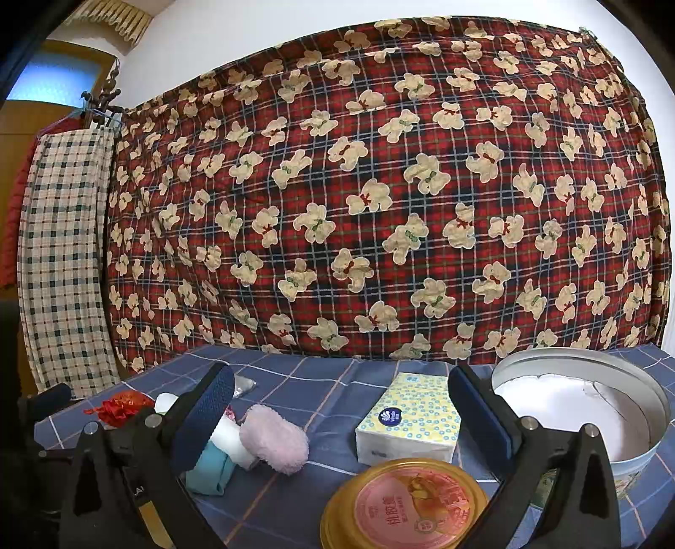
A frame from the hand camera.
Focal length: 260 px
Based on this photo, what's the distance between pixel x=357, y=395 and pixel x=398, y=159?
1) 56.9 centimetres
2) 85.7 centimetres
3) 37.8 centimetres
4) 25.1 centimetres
3
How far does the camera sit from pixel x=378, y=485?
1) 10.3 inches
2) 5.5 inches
2
